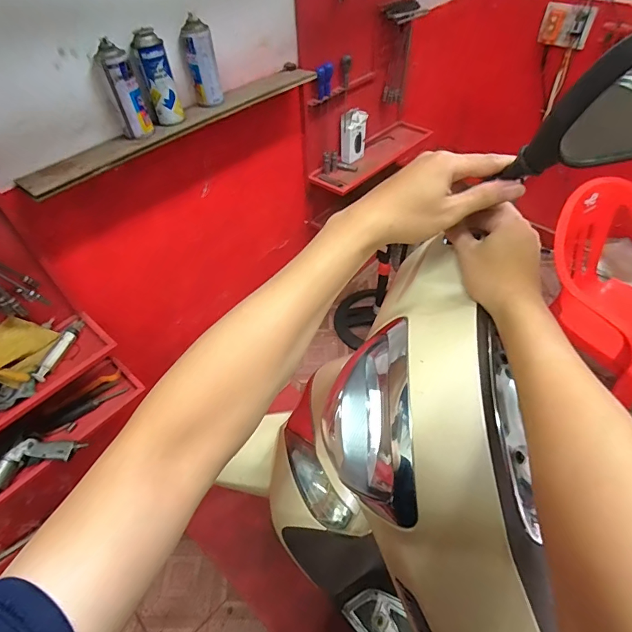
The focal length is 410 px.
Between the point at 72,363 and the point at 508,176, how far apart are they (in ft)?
3.356

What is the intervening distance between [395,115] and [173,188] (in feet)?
3.234

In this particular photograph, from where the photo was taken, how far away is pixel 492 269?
0.354 metres

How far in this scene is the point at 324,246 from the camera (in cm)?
34.2

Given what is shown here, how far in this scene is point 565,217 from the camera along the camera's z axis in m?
1.223

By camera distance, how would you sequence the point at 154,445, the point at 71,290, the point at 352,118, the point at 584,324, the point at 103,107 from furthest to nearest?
the point at 352,118 > the point at 584,324 > the point at 71,290 > the point at 103,107 > the point at 154,445

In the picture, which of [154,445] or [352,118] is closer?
[154,445]

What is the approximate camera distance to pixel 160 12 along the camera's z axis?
3.095ft

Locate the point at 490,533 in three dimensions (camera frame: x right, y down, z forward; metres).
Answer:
(0.132, 0.165, 0.309)

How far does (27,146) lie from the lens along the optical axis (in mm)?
801

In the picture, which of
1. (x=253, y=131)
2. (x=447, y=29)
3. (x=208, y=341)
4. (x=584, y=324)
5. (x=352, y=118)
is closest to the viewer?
(x=208, y=341)

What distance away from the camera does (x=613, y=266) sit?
1839mm

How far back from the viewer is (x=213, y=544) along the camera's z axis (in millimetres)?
1312

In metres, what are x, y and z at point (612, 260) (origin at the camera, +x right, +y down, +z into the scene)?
(1.324, -0.248, 1.830)

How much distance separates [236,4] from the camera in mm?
1096

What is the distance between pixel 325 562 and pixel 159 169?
1.210m

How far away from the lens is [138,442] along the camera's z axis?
0.290 m

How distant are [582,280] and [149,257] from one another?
144.7 centimetres

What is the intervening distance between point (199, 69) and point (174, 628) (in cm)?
153.4

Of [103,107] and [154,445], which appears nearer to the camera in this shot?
[154,445]

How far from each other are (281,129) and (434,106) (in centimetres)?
140.0

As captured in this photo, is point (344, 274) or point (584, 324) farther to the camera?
point (584, 324)

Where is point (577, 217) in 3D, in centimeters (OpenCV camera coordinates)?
(81.3, -30.7, 127.5)
